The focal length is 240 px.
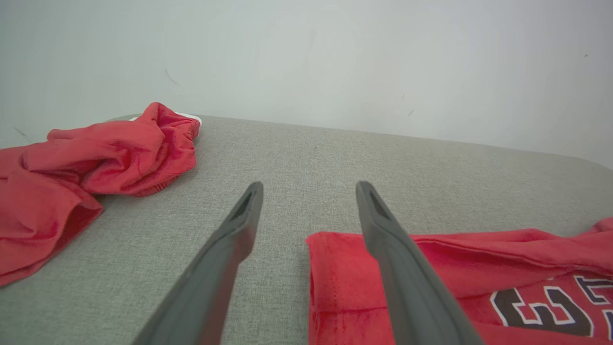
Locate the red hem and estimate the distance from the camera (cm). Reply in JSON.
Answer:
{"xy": [479, 259], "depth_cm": 17.5}

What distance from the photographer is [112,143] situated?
0.18 meters

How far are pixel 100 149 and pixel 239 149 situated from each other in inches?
5.68

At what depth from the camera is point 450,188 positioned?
27.5cm

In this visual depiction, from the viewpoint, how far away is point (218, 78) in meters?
0.51

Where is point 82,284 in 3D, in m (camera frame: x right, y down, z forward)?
(-0.150, 0.081, 0.151)

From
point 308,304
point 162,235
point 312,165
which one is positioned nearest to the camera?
point 308,304

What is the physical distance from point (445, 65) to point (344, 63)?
0.22 m

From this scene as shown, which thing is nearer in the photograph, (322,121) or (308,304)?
(308,304)

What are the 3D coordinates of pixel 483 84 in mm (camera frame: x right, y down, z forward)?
(411, -186, 521)

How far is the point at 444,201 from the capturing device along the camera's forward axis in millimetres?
253

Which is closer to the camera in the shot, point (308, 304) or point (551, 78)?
point (308, 304)

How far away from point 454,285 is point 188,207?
0.22m

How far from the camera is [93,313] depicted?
0.457ft

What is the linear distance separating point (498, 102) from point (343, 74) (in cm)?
38.3

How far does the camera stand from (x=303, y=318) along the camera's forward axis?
149 millimetres

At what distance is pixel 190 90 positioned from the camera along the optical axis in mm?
524

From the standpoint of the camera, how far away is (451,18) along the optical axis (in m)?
0.45
